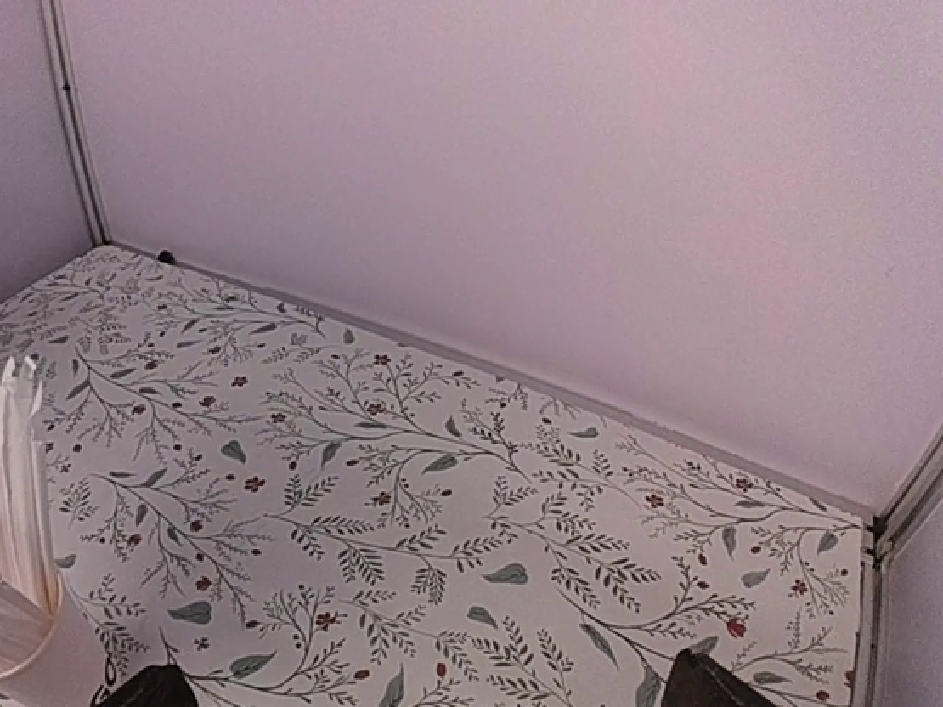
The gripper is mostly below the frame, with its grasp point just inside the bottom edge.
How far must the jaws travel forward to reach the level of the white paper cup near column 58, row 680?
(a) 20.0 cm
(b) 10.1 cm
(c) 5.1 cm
b
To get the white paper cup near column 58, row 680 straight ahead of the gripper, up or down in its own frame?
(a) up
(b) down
b
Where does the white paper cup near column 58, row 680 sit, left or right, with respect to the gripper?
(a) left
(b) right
a
